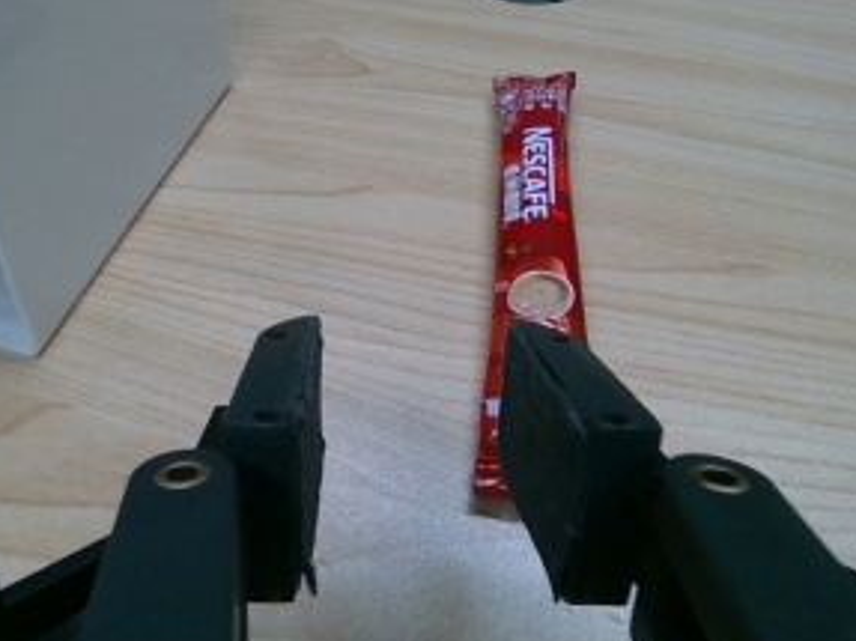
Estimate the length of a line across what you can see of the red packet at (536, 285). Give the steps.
Physical size ≈ 2.0 cm
Endpoints: (497, 283), (580, 288)
Apparent size = √((580 - 497)² + (288 - 283)²) = 83 px
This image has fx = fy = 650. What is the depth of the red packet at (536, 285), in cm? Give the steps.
Depth = focal length × physical size / apparent size = 650 × 2.0 / 83 = 15.7 cm
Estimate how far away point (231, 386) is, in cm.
15.7
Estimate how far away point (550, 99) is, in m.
0.204
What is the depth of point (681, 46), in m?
0.243
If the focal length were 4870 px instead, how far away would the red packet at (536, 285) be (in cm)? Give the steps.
Depth = focal length × physical size / apparent size = 4870 × 2.0 / 83 = 117.3 cm
